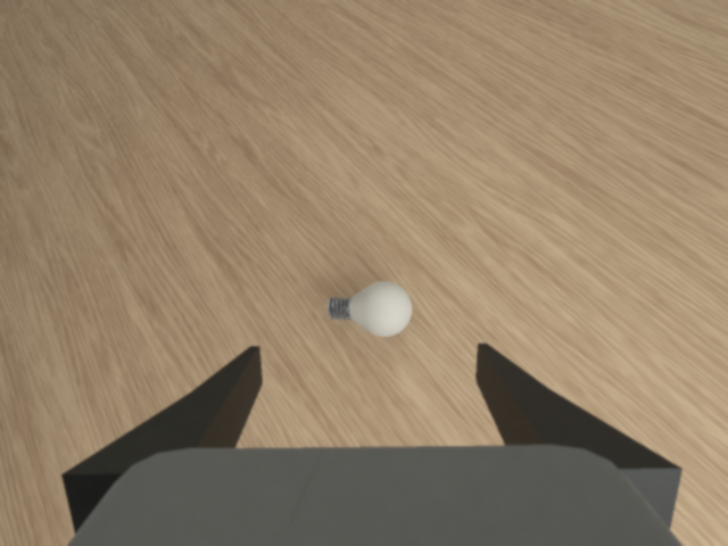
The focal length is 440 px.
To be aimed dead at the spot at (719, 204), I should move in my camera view up.
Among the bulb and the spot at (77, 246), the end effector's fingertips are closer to the bulb.
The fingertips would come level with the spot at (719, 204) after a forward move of 165 mm.
